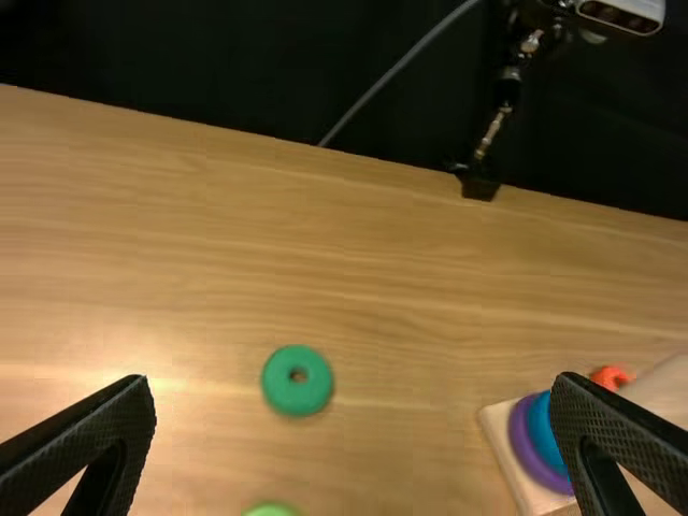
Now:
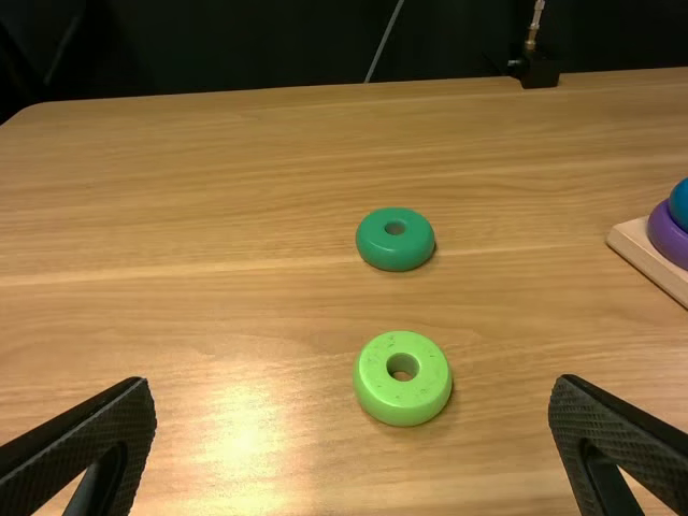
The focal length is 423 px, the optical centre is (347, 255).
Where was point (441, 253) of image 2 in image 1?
[336, 399]
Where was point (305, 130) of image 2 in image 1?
[245, 201]
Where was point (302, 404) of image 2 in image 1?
out of view
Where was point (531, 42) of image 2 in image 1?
[480, 153]
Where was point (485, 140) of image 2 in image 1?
[411, 258]
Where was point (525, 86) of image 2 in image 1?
[464, 195]
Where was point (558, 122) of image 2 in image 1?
[479, 249]
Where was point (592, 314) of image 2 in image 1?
[443, 494]
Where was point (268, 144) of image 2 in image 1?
[203, 213]
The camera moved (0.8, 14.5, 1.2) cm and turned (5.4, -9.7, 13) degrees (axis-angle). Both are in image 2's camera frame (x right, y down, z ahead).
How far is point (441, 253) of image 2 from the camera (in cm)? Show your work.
In image 1: (336, 399)
Lens distortion: small
With the camera's turn undone = (336, 399) rotated by (-5.4, 9.7, -13) degrees = (448, 438)
Shift in y = 438 − 253 = 185 px
Pixels from centre = 438 − 255 = 183 px
Depth = (focal length × move down − pixels from centre × move ahead) / shift = (423 × 14.5 − 183 × 1.2) / 185 = (6133.5 − 219.6) / 185 = 5913.9 / 185 = 32.0 cm
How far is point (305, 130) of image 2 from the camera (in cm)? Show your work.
In image 1: (245, 201)
Lens distortion: small
With the camera's turn undone = (245, 201) rotated by (-5.4, 9.7, -13) degrees = (314, 257)
Shift in y = 257 − 130 = 127 px
Pixels from centre = 257 − 255 = 2 px
Depth = (focal length × move down − pixels from centre × move ahead) / shift = (423 × 14.5 − 2 × 1.2) / 127 = (6133.5 − 2.4) / 127 = 6131.1 / 127 = 48.3 cm
